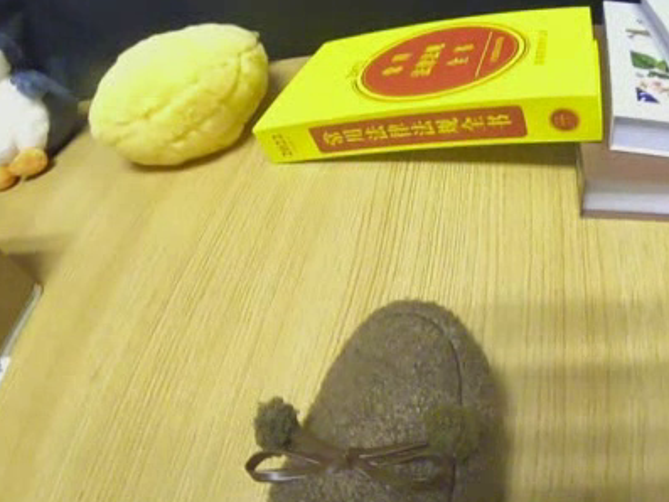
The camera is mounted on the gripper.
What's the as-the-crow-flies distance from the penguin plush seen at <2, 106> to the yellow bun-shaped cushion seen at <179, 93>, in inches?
~11.8 inches
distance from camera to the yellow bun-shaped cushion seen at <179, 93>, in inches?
~17.2 inches
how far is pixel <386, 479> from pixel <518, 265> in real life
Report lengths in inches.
~7.3 inches
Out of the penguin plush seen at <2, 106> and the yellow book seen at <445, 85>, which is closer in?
the yellow book
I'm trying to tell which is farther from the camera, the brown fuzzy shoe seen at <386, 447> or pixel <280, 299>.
pixel <280, 299>
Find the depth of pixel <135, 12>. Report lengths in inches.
~28.5 inches
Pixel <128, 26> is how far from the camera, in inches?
~29.6 inches
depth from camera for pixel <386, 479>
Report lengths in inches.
~6.7 inches
